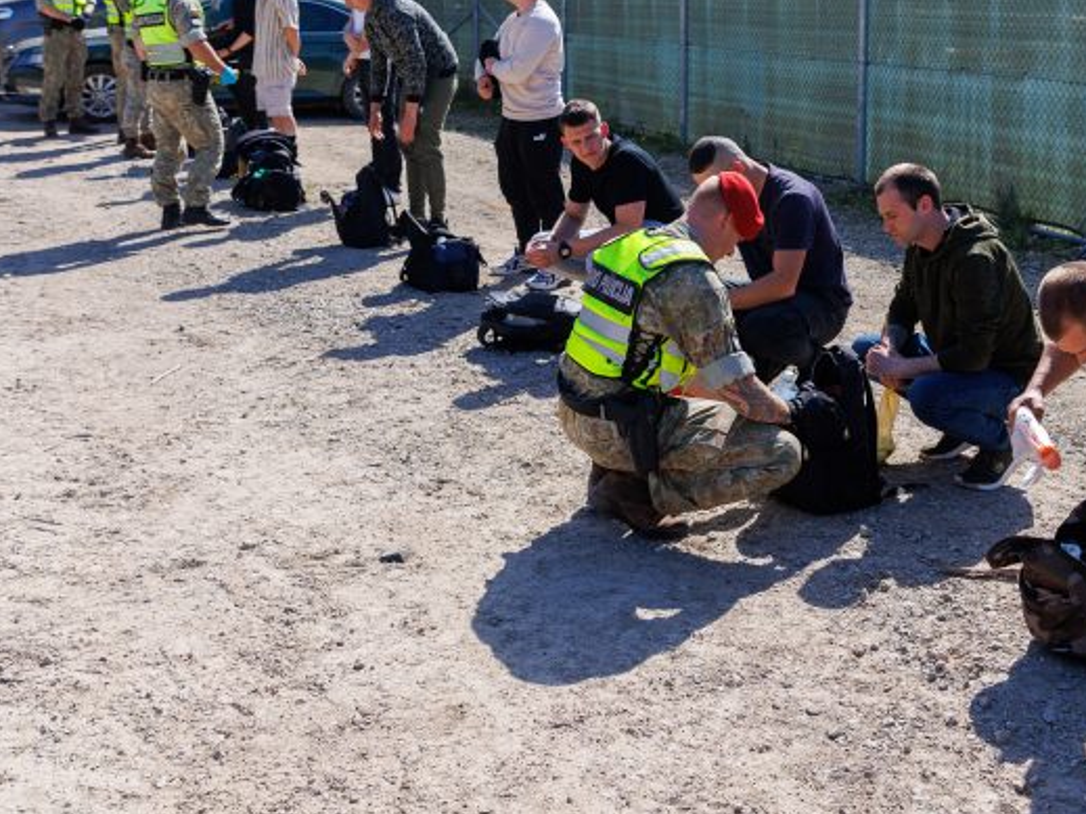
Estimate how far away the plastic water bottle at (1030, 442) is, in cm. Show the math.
Opposite edges: (1026, 408), (1026, 488)
Real size ≈ 21.1 cm
Apparent size = 488 − 408 = 80 px
Focal length ≈ 1370 px
Depth = focal length × real size ÷ apparent size = 1370 × 21.1 ÷ 80 = 361.3 cm
